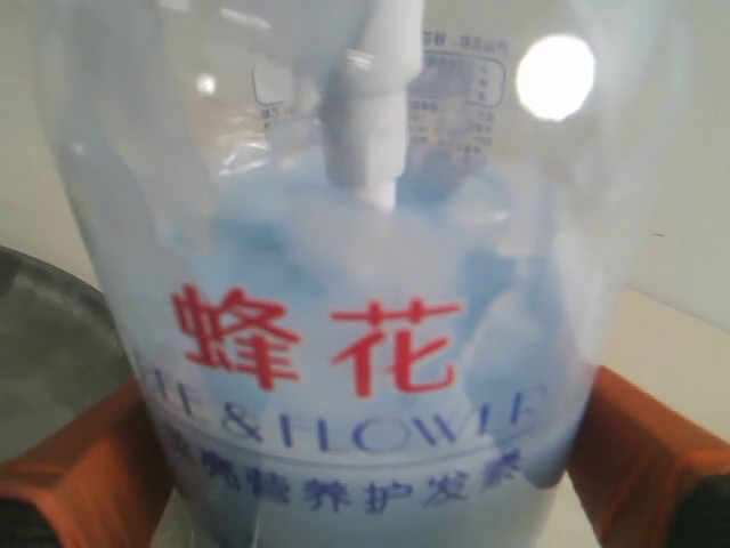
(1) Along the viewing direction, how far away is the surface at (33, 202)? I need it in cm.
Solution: 30.9 cm
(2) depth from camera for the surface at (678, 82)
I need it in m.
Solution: 0.332 m
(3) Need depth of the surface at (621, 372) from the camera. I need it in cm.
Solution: 32.6 cm
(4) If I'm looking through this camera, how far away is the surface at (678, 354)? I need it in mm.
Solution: 357 mm
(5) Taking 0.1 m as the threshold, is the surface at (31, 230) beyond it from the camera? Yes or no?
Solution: Yes
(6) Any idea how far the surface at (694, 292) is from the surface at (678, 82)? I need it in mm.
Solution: 146 mm
